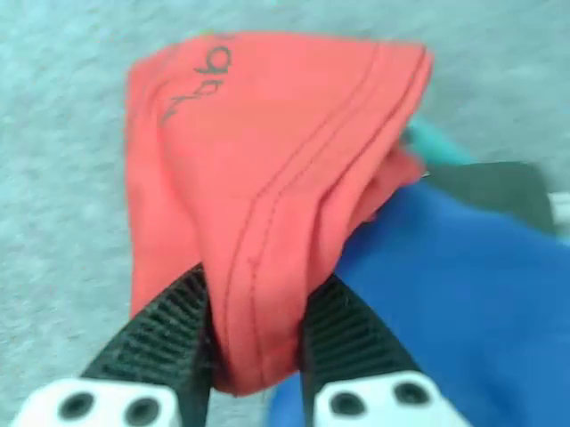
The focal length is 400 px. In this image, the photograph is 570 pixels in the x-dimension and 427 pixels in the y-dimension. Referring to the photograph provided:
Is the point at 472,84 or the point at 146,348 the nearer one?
the point at 146,348

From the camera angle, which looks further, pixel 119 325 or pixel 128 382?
pixel 119 325

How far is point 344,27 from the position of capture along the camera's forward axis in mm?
265

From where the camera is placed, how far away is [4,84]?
9.48 inches

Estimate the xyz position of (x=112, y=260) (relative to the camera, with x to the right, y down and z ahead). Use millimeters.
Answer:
(-111, 29, 248)

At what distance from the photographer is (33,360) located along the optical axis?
9.51 inches

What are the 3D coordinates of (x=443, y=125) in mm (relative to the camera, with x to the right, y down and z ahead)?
(101, -60, 273)

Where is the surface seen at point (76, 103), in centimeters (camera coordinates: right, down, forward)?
(-13.2, -6.7, 24.6)

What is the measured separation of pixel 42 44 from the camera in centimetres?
24.4

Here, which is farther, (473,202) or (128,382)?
(473,202)

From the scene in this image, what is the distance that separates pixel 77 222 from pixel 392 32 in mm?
235

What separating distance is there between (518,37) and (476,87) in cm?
4.8

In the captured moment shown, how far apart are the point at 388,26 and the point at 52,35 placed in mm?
212

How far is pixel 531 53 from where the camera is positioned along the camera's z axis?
280mm

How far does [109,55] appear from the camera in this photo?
0.815 feet

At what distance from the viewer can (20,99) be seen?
0.794ft

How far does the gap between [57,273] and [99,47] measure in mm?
140

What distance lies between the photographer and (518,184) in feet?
0.78

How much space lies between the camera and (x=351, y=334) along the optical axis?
95 millimetres

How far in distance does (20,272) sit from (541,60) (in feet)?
1.21

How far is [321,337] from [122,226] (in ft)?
0.63
